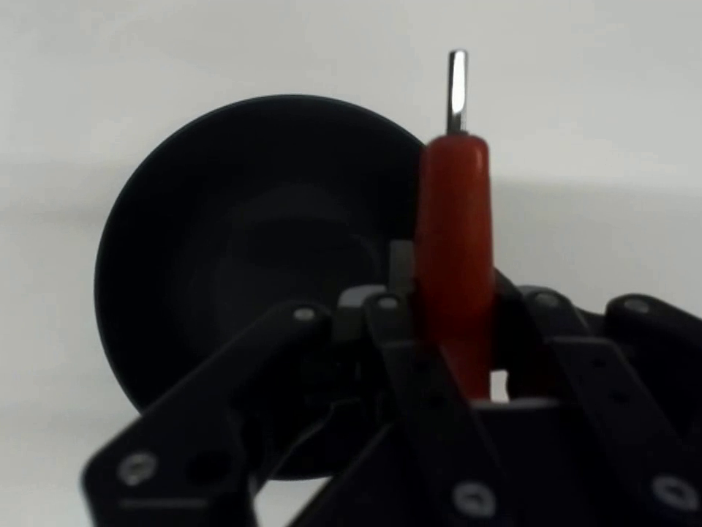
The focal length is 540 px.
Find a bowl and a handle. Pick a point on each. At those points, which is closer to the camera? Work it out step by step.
Bowl: at (172, 219), depth ≈ 30.0 cm
Handle: at (454, 219), depth ≈ 13.7 cm
Depths: 13.7 < 30.0
Closer: handle
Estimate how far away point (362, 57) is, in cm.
37.8
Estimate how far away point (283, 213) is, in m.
0.334
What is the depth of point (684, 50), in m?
0.380
